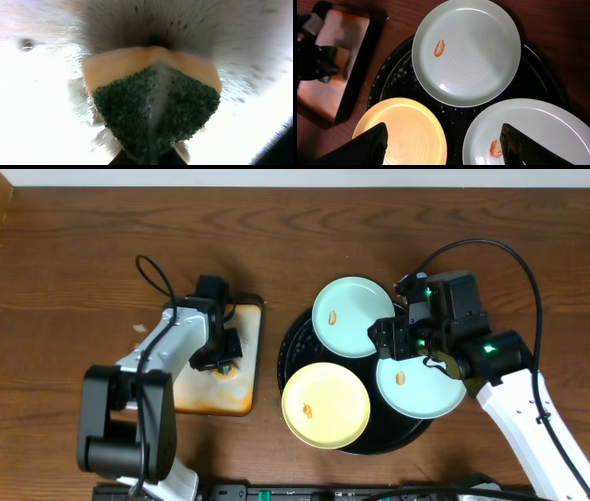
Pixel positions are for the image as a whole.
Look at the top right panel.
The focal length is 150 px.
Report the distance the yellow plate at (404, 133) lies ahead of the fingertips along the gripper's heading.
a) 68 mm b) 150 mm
b) 150 mm
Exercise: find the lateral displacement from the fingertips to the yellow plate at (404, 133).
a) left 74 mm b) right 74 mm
a) left 74 mm
